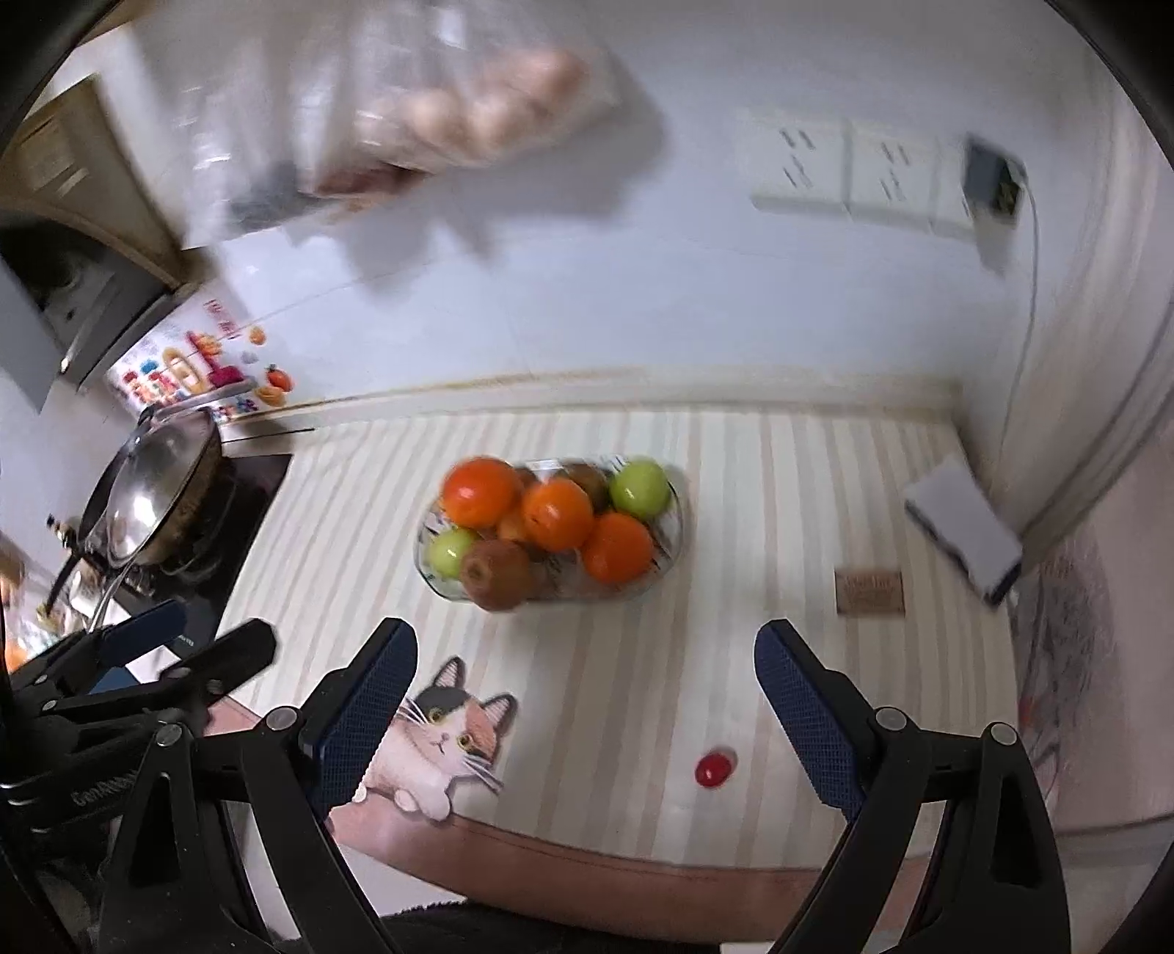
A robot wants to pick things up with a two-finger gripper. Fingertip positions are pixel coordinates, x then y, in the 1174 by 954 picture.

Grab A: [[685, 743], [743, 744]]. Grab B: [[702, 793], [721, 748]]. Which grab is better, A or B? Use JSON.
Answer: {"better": "B", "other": "slips"}

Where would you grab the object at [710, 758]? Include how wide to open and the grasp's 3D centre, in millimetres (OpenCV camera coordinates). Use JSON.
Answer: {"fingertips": [[707, 798], [716, 741]], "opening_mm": 50, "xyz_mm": [103, 219, 308]}

